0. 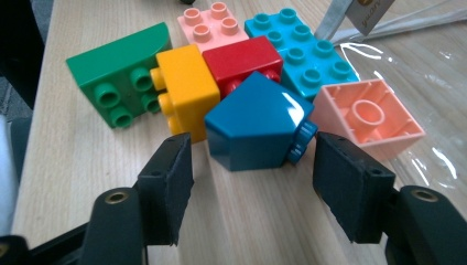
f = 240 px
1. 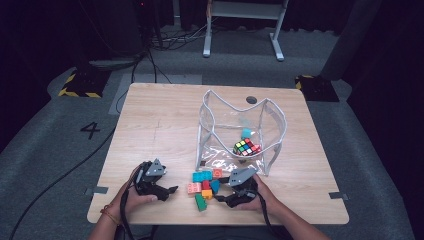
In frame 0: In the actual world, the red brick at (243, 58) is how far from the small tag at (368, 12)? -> 2.7 inches
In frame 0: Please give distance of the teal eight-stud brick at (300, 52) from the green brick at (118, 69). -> 3.3 inches
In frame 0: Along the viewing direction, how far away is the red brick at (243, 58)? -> 4.1 inches
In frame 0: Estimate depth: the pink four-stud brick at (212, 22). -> 5.3 inches
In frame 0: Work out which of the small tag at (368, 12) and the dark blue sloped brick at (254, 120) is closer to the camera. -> the dark blue sloped brick
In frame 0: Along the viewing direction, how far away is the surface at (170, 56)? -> 4.1 inches
